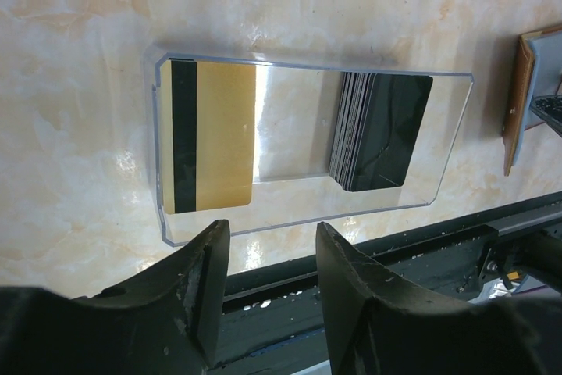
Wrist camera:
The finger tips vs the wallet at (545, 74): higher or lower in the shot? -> lower
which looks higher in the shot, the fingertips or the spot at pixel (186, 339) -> the fingertips
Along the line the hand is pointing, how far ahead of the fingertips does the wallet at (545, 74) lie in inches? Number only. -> 9.0
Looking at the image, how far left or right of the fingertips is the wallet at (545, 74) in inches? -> right 11.2
